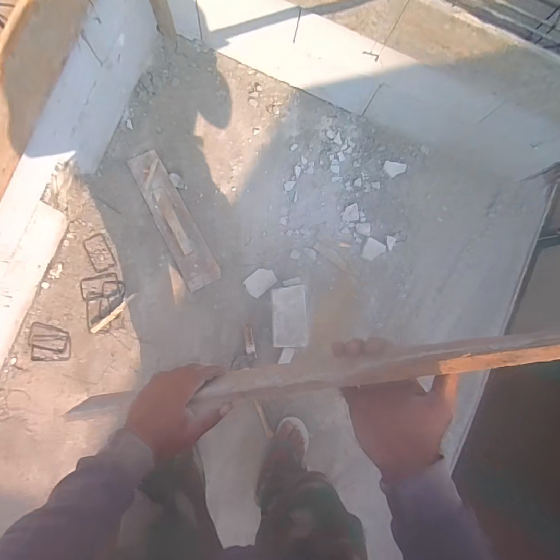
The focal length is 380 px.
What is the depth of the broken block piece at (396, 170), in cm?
134.0
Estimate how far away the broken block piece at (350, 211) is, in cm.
133.8
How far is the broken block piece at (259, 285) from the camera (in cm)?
129.6
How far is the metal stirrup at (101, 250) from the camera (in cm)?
126.3
